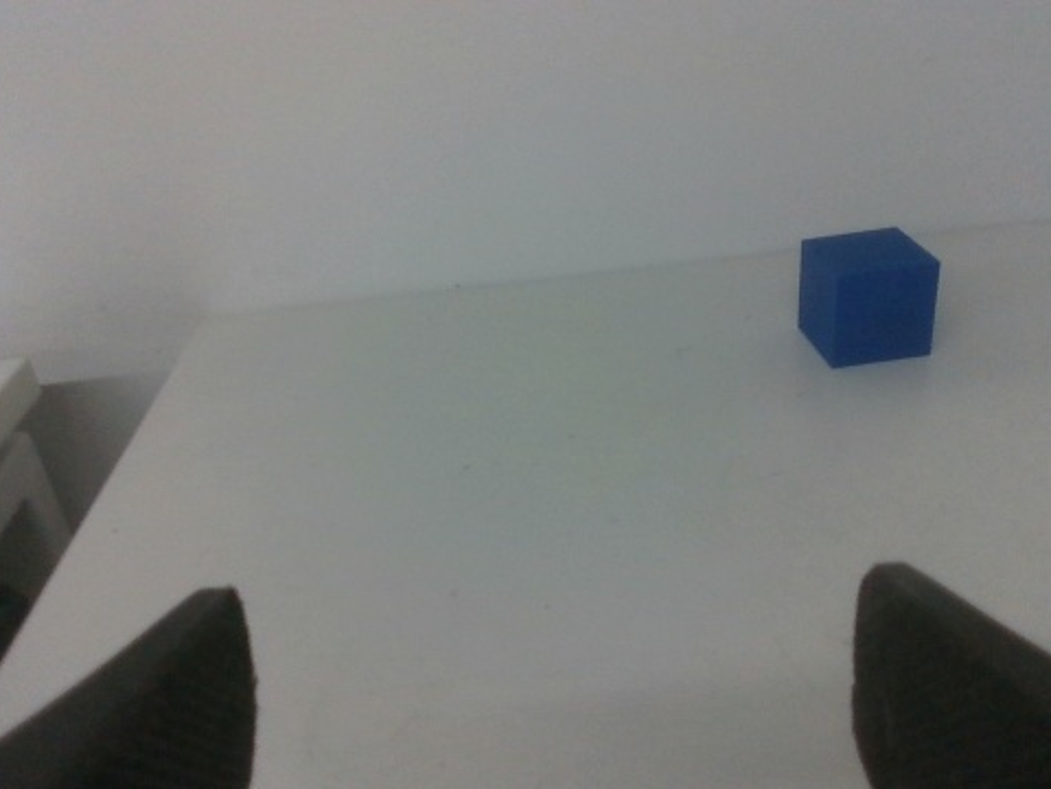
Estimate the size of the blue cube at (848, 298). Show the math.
Actual size ≈ 6.9 cm
Edge pixels: (800, 298), (936, 298)
Apparent size = 936 - 800 = 136 px
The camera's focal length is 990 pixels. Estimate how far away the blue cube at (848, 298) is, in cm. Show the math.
Distance from the camera = focal length · actual size / apparent size = 990 · 6.9 / 136 = 50.2 cm
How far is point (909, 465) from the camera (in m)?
0.430
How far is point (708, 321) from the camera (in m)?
0.576
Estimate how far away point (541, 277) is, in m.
0.652
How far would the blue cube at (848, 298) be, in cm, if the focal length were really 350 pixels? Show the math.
Distance from the camera = focal length · actual size / apparent size = 350 · 6.9 / 136 = 17.8 cm
